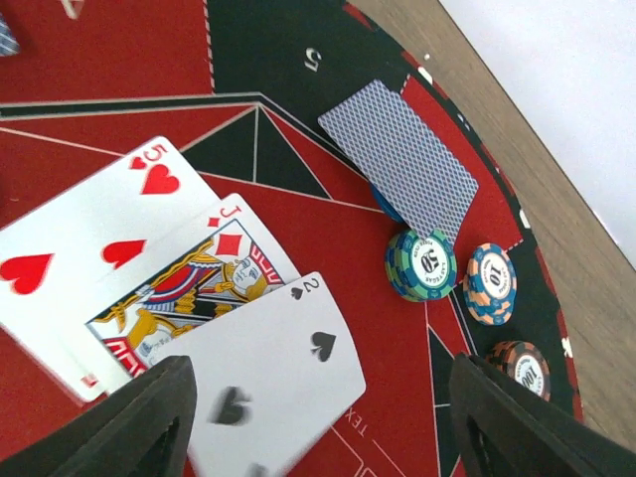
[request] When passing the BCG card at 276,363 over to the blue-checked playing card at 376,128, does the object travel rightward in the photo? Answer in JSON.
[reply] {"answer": "yes"}
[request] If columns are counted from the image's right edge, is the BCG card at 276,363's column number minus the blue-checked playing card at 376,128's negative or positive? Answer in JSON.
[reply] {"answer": "positive"}
